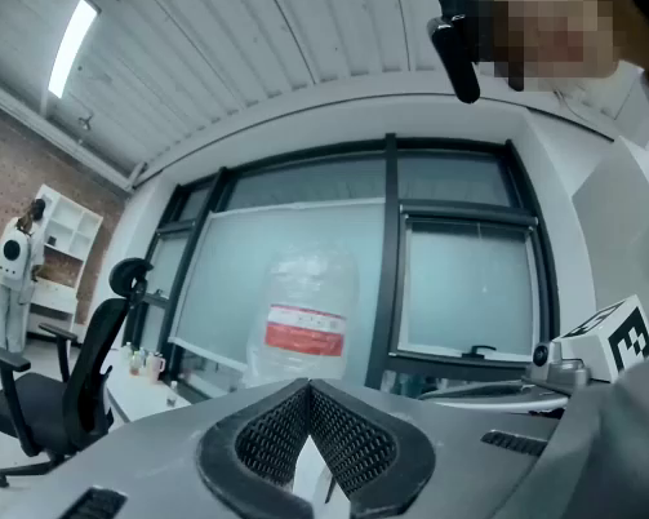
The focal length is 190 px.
Operator: Need the farther of point (192, 198) and point (292, 160) from the camera.
Options: point (192, 198) | point (292, 160)
Robot: point (192, 198)
Operator: I need to know which is nearer the camera, point (463, 355) or point (373, 177).
Options: point (373, 177) | point (463, 355)
Robot: point (463, 355)
Operator: Distance of point (342, 190) from the lens?
Options: 6.08m | 0.64m | 2.88m | 1.36m
Robot: 1.36m
Operator: Say the depth of point (447, 324).
Options: 0.83m | 0.29m | 1.40m | 0.49m
Robot: 0.83m
Operator: In this picture, how far from the camera is point (190, 293)?
Options: 4.54m | 0.80m | 2.55m | 1.43m
Robot: 1.43m
Operator: Taking depth into account, what's the distance between point (342, 190) and point (192, 198)?
Options: 5.13m | 1.93m | 3.14m
Robot: 1.93m
Operator: How far apart are point (373, 177) and point (292, 160) in real space, point to point?
Options: 3.97m | 1.32m | 0.76m | 2.29m
Robot: 0.76m
